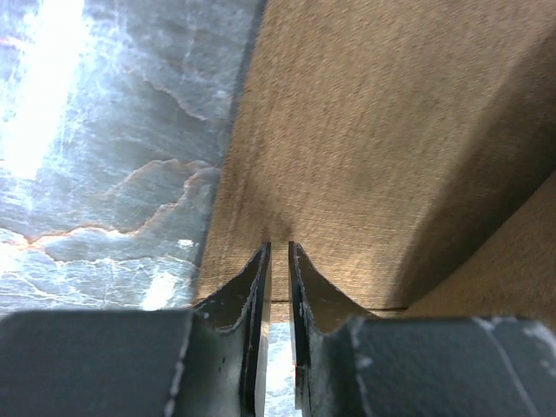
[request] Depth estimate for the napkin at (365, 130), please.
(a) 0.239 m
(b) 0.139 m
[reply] (b) 0.139 m
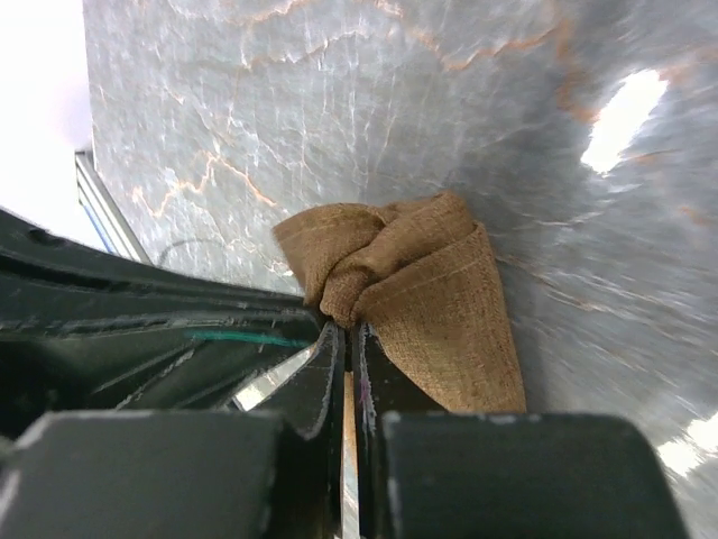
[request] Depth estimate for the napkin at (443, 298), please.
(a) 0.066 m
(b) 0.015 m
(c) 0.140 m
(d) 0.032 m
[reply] (c) 0.140 m
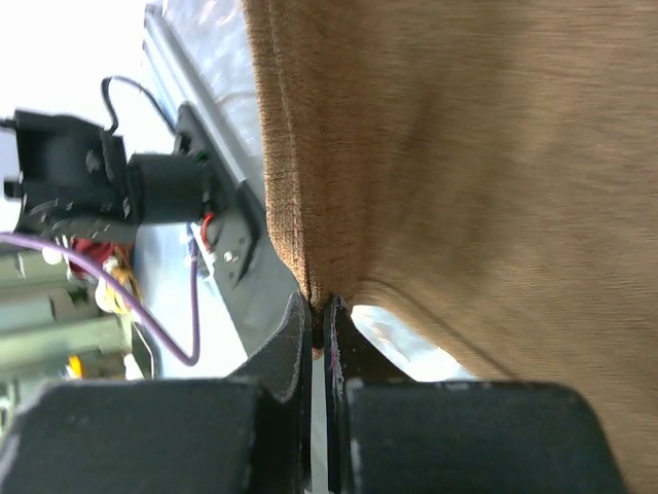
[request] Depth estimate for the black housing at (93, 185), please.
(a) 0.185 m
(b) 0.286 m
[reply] (b) 0.286 m
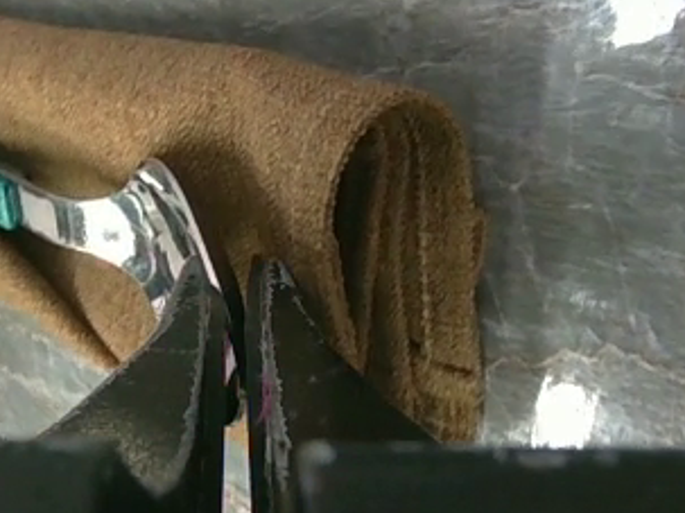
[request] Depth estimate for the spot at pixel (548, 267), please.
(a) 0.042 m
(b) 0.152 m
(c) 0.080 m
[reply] (b) 0.152 m
